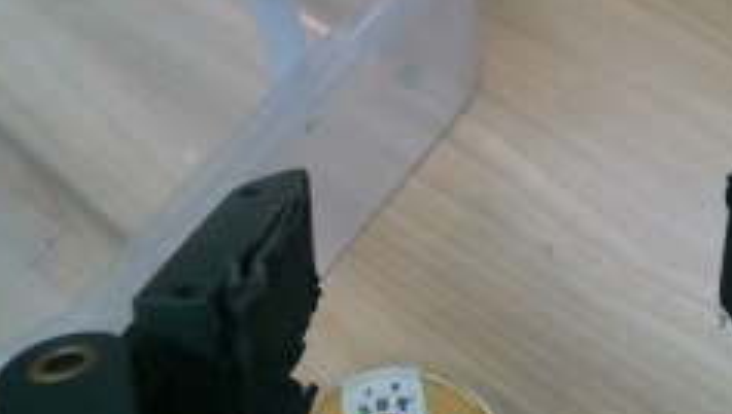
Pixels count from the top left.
Operator: I'd like to know the distance between the spot at pixel (328, 273) and the spot at pixel (60, 304).
A: 0.098m
B: 0.047m
Robot: A
Operator: What's the camera's distance to the spot at pixel (328, 273)?
A: 0.248m
B: 0.525m
Robot: A
Operator: I'd like to know the distance between the spot at pixel (427, 313) and the spot at pixel (711, 57).
A: 0.277m
B: 0.496m
C: 0.154m
D: 0.086m
Robot: C
Operator: What's the depth of the spot at pixel (582, 273) in this frame?
A: 0.454m
B: 0.231m
Robot: B
Operator: In this picture, how far from the camera is the spot at pixel (511, 162)?
A: 0.252m
B: 0.153m
C: 0.681m
D: 0.414m
Robot: A
Operator: How far does the camera sit from the spot at pixel (440, 341)?
A: 0.915m
B: 0.116m
C: 0.460m
D: 0.231m
Robot: D
Operator: From the camera, how far is the spot at pixel (427, 313)?
A: 0.354m
B: 0.235m
C: 0.532m
D: 0.157m
Robot: B
